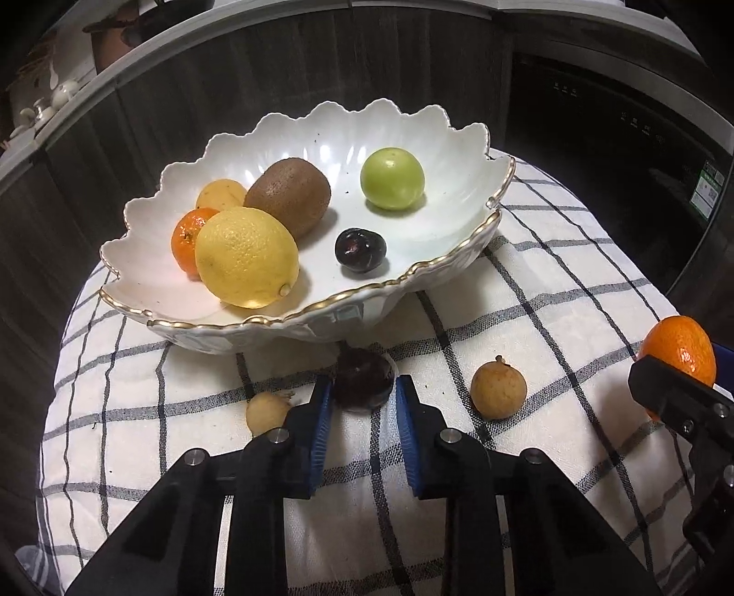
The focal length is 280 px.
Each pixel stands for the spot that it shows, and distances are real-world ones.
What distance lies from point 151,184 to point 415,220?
78.9 cm

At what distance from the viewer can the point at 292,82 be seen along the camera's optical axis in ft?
1.568

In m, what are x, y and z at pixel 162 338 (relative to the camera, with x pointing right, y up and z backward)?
(-0.142, -0.019, -0.162)

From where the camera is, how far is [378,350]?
14.6cm

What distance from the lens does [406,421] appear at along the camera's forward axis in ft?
0.295

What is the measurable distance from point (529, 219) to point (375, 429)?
8.25 inches

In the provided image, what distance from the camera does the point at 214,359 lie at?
0.489 feet

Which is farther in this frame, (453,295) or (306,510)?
(453,295)

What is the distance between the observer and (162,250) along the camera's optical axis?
0.581ft

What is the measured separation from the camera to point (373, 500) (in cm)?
9.9

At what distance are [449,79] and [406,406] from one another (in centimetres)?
77.6

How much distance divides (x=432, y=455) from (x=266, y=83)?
0.732m

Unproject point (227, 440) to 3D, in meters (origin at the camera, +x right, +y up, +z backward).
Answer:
(-0.068, -0.064, -0.119)

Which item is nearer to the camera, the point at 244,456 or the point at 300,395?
the point at 244,456

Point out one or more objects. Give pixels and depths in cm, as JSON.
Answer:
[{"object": "small yellow-brown fruit", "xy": [220, 195], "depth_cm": 19.2}, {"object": "small tan longan", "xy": [266, 411], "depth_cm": 11.2}, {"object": "lemon", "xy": [246, 257], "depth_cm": 12.4}, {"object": "green round fruit", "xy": [392, 179], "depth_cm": 17.9}, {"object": "mandarin", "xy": [188, 239], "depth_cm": 15.4}, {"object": "dark cherry", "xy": [361, 250], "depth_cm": 15.1}]

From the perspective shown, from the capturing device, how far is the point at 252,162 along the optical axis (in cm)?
24.9

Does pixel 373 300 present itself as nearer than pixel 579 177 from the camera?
Yes

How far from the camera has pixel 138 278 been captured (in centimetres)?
13.8
